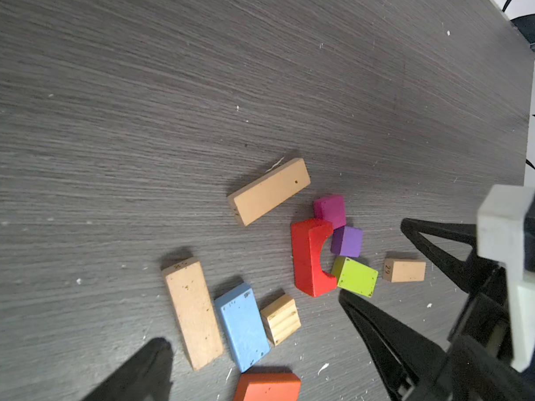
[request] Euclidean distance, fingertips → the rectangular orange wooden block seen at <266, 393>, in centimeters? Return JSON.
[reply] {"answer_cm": 20.7}
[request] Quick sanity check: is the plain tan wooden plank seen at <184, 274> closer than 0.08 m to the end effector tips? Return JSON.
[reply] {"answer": false}
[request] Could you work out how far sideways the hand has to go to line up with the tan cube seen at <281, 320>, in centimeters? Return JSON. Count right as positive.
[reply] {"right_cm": -2.2}
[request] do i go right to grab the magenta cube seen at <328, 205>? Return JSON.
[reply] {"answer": true}
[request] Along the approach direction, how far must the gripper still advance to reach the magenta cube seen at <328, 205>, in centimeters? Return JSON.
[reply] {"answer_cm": 19.2}
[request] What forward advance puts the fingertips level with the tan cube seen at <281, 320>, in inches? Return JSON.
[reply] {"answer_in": 5.0}
